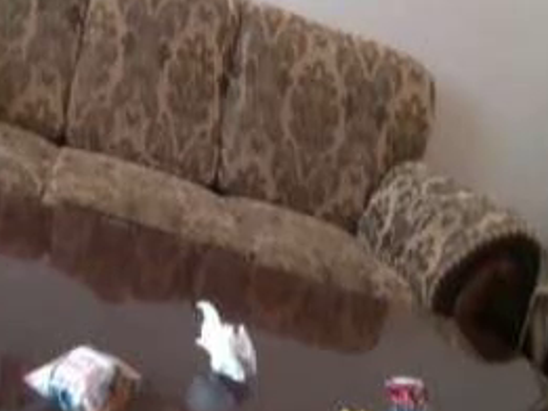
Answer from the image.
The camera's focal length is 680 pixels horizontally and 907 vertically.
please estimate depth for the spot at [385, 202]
approximately 8.0 ft

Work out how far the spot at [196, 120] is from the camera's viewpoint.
approximately 7.8 ft

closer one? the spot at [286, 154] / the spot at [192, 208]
the spot at [192, 208]

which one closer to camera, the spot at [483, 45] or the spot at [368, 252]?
the spot at [368, 252]

